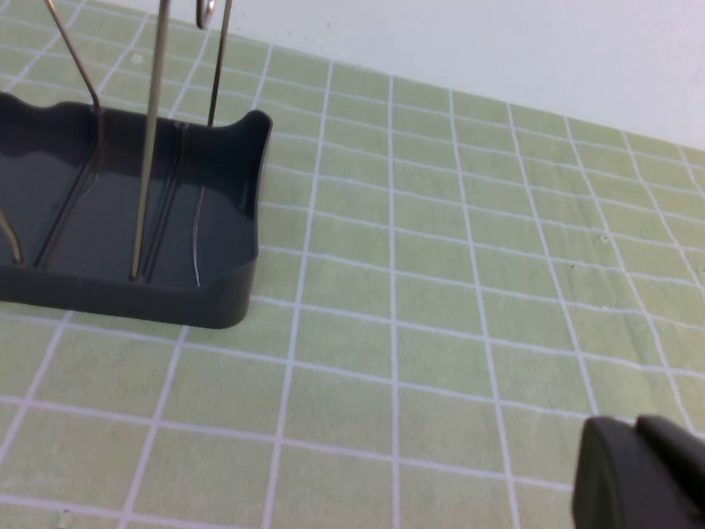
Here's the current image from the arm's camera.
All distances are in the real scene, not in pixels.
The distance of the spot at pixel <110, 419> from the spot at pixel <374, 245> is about 181 millimeters.
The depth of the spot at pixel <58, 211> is 356 millimeters.
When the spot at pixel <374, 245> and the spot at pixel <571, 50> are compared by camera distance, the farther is the spot at pixel <571, 50>.
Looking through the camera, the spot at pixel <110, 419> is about 276 millimeters away.
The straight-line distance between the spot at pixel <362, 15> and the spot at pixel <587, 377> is 327 millimeters.
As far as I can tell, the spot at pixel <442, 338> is 356 millimeters from the camera.
